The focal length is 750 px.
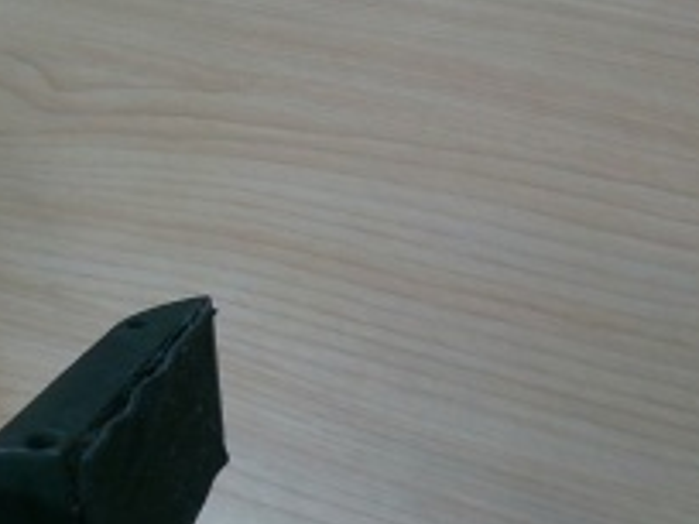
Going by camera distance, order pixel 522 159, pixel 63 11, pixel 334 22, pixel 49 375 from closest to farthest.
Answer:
pixel 49 375 < pixel 522 159 < pixel 334 22 < pixel 63 11

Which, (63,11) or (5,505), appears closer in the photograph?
(5,505)

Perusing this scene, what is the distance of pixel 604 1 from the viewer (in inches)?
9.87

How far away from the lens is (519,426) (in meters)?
0.153

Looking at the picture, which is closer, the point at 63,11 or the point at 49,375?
the point at 49,375

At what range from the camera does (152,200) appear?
22.1cm

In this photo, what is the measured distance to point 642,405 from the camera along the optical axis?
0.150 metres

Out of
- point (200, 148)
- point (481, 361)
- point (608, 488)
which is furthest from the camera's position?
point (200, 148)

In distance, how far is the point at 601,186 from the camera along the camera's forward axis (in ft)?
0.634

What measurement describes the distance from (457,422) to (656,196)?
83 mm

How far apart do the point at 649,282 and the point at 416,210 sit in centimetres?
6.3

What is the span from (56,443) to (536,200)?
5.95 inches

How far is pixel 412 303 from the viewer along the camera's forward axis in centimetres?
18.0

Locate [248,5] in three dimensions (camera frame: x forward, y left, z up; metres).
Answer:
(0.286, 0.036, 0.095)

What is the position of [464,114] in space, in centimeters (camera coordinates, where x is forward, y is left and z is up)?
(22.3, -3.5, 4.4)

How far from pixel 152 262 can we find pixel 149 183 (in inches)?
1.29

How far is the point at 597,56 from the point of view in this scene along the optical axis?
231mm

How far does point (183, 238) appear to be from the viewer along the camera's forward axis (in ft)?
0.686

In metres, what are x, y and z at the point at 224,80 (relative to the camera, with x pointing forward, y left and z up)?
(0.256, 0.040, 0.060)

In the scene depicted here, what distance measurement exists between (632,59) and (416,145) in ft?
0.247

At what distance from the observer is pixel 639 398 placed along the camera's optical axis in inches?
5.96

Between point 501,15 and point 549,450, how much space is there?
16.3 cm

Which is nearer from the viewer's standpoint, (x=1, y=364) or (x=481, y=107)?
(x=1, y=364)
